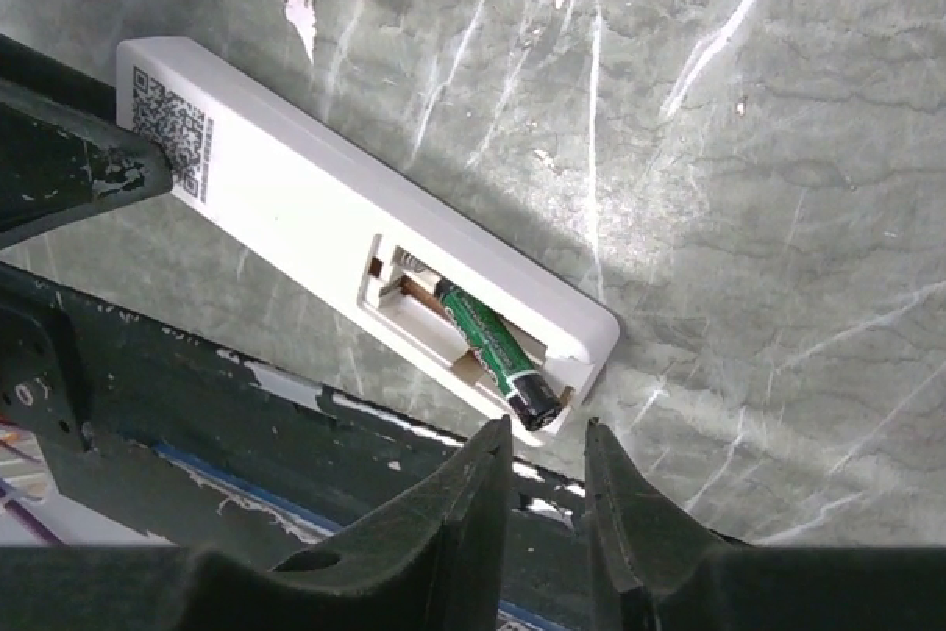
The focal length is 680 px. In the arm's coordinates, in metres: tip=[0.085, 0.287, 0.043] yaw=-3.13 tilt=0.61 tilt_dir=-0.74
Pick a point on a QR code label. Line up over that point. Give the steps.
QR code label: at (172, 122)
Where the gripper would land: (560, 420)
Offset right in the image ≈ -0.114 m
Offset up in the image ≈ 0.058 m
Image right, in the arm's axes = (cos(yaw), sin(yaw)) = (cos(-3.13), sin(-3.13)) = (-1.000, -0.012)
Image up, in the arm's axes = (-sin(yaw), cos(yaw)) = (0.012, -1.000)
Move = offset right * image right + offset up * image up = -0.114 * (-1.000, -0.012) + 0.058 * (0.012, -1.000) = (0.115, -0.057) m
Target = tip + move = (0.085, 0.287) + (0.115, -0.057) = (0.200, 0.230) m
Distance to move = sqrt(0.115^2 + (-0.057)^2) = 0.128 m
Lined up before moving (within 0.02 m)? 0.128 >= 0.02, so no
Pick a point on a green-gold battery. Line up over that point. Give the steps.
Green-gold battery: at (520, 383)
Where the gripper would land: (560, 420)
Offset right in the image ≈ -0.009 m
Offset up in the image ≈ 0.009 m
Image right, in the arm's axes = (cos(yaw), sin(yaw)) = (cos(-3.13), sin(-3.13)) = (-1.000, -0.012)
Image up, in the arm's axes = (-sin(yaw), cos(yaw)) = (0.012, -1.000)
Move = offset right * image right + offset up * image up = -0.009 * (-1.000, -0.012) + 0.009 * (0.012, -1.000) = (0.009, -0.009) m
Target = tip + move = (0.085, 0.287) + (0.009, -0.009) = (0.094, 0.278) m
Distance to move = sqrt(0.009^2 + (-0.009)^2) = 0.013 m
Lined up before moving (within 0.02 m)? 0.013 < 0.02, so yes
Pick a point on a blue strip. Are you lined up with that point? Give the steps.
Blue strip: at (177, 455)
Where the gripper would land: (560, 420)
Offset right in the image ≈ -0.189 m
Offset up in the image ≈ -0.081 m
Image right, in the arm's axes = (cos(yaw), sin(yaw)) = (cos(-3.13), sin(-3.13)) = (-1.000, -0.012)
Image up, in the arm's axes = (-sin(yaw), cos(yaw)) = (0.012, -1.000)
Move = offset right * image right + offset up * image up = -0.189 * (-1.000, -0.012) + (-0.081) * (0.012, -1.000) = (0.188, 0.083) m
Target = tip + move = (0.085, 0.287) + (0.188, 0.083) = (0.273, 0.370) m
Distance to move = sqrt(0.188^2 + 0.083^2) = 0.206 m
Lined up (within 0.02 m)? 0.206 >= 0.02, so no
